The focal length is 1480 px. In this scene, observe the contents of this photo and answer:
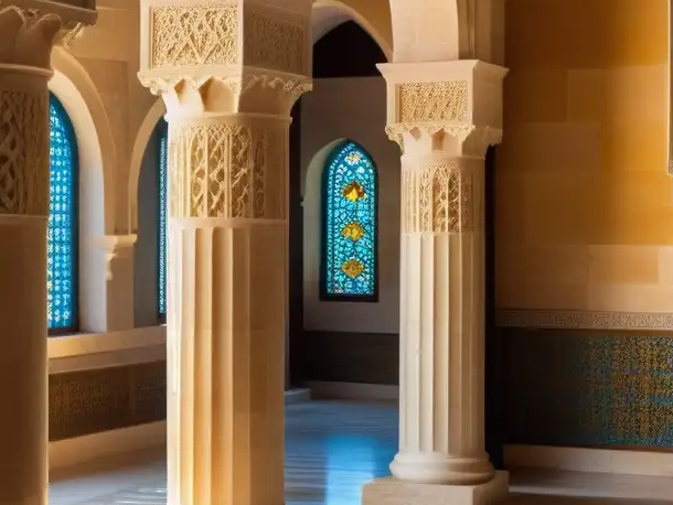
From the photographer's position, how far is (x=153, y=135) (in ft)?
39.4

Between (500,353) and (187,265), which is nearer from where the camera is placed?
(187,265)

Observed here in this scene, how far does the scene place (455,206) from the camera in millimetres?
9204

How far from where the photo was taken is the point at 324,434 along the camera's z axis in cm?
1244

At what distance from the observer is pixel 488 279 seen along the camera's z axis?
34.9 feet

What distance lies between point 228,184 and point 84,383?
4645 mm

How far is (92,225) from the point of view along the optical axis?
11.1 metres

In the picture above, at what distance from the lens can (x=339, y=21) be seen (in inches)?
601

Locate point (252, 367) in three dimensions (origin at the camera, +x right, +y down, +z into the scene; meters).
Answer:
(-0.38, 0.52, 6.71)

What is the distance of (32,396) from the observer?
466 centimetres

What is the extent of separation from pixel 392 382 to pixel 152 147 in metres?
4.90

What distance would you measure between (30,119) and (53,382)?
6022 millimetres

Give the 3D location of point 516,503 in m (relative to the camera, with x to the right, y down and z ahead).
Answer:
(1.13, 1.58, 9.40)

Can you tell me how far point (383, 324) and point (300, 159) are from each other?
1989mm

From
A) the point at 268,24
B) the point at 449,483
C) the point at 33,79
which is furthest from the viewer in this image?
the point at 449,483

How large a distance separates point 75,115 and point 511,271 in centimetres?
339

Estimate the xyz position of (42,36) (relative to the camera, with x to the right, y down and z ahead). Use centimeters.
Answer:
(-93, -68, 465)

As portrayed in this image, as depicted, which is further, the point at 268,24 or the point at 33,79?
the point at 268,24

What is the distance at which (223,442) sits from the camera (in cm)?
666

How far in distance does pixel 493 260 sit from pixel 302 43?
4160 mm

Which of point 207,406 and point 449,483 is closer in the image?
point 207,406

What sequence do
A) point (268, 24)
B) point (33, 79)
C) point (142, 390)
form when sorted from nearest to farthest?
point (33, 79) → point (268, 24) → point (142, 390)

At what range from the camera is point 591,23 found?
410 inches
